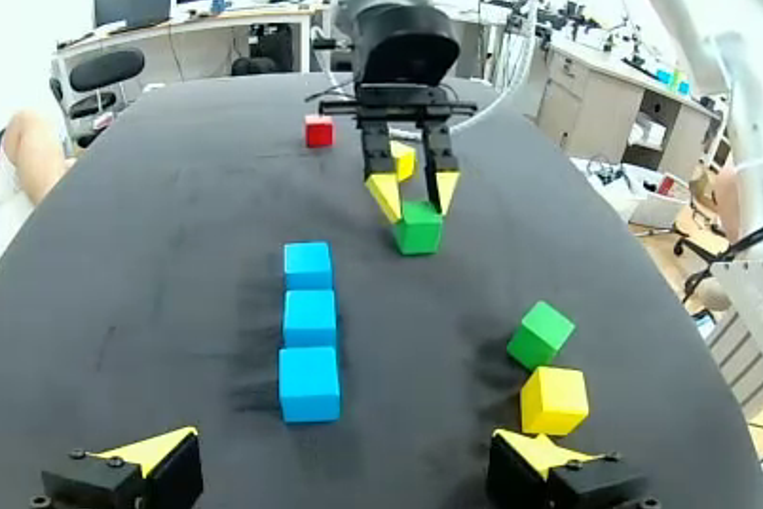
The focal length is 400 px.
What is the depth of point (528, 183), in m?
0.415
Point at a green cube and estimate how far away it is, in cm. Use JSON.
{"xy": [545, 329], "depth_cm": 22.8}
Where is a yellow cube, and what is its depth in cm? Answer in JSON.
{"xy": [555, 405], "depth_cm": 19.0}
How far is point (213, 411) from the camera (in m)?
0.218
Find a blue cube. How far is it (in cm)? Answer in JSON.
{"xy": [310, 384], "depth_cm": 20.0}
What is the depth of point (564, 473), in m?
0.066
